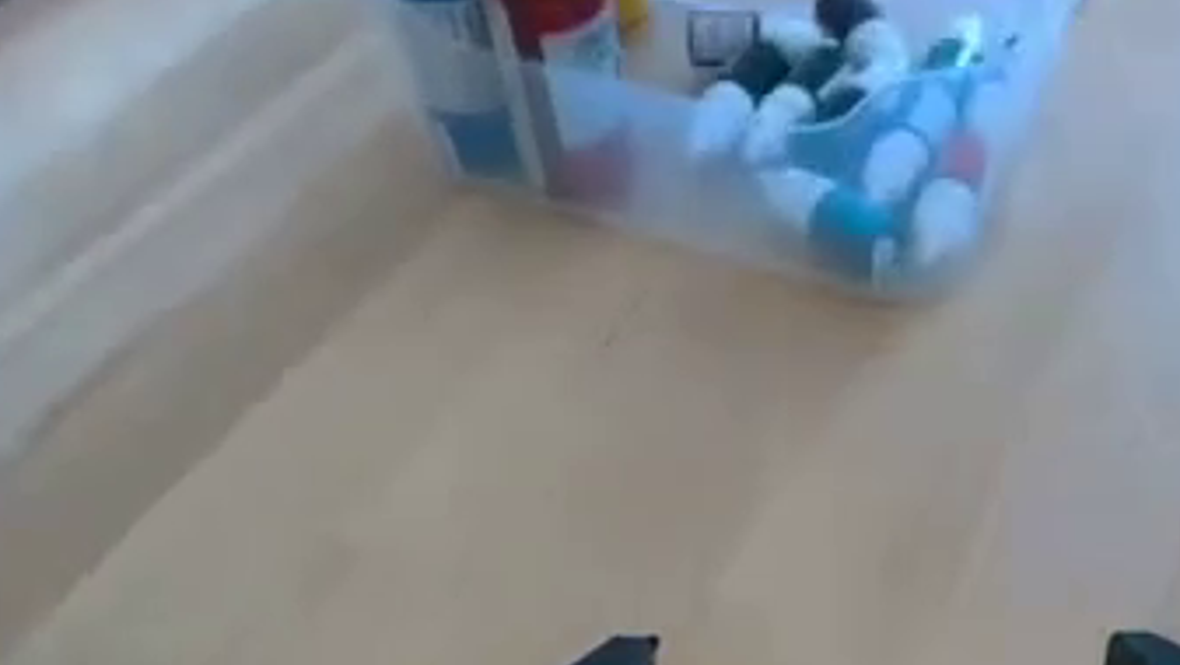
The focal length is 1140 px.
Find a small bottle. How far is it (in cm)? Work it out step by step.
Pixel: (547, 12)
Opposite edges: (497, 33), (610, 11)
Span in pixels = √((610 − 497)² + (33 − 11)²) = 115 px
True span ≈ 3.2 cm
Distance from the camera = focal length × true span / span in pixels = 1140 × 3.2 / 115 = 31.7 cm
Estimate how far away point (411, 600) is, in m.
0.281
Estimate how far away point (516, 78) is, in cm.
31.1
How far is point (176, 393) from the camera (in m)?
0.322
